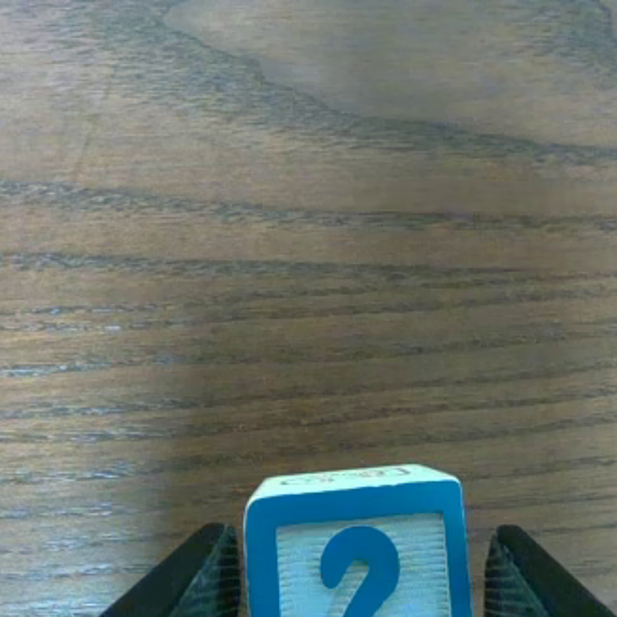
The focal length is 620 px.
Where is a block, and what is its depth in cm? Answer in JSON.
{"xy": [355, 531], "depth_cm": 8.0}
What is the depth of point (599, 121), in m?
0.128
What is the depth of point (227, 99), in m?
0.121
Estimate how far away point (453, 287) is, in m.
0.120
